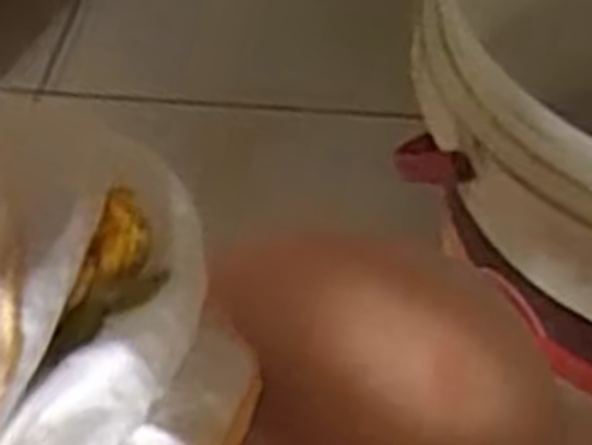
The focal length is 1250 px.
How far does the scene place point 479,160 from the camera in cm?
51.3

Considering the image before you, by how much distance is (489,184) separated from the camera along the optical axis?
1.682ft

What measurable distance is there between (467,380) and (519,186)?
0.663ft

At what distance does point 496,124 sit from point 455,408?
0.22 m

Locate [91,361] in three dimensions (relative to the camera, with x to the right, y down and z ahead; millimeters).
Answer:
(-38, 26, 251)

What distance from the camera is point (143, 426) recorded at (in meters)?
0.26

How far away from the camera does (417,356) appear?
12.12 inches

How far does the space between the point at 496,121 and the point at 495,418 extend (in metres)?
0.22

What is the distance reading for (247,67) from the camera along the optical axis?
1.27m

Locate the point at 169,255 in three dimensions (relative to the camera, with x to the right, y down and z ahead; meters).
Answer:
(-0.027, 0.007, 0.284)

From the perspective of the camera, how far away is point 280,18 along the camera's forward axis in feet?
4.04

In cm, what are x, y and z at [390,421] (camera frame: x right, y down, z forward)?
(2.4, 4.9, 31.0)

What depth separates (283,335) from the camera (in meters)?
0.32

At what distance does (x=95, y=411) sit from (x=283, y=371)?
2.91 inches

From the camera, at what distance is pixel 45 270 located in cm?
25.1

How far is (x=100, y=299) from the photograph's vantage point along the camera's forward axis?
27.7 centimetres
